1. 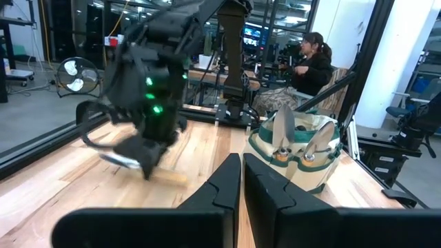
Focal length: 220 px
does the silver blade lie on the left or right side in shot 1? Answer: right
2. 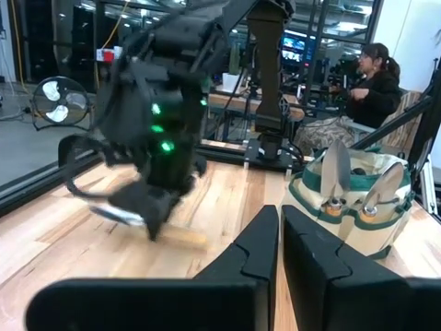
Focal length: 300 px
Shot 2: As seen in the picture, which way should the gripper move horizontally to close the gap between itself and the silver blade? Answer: right
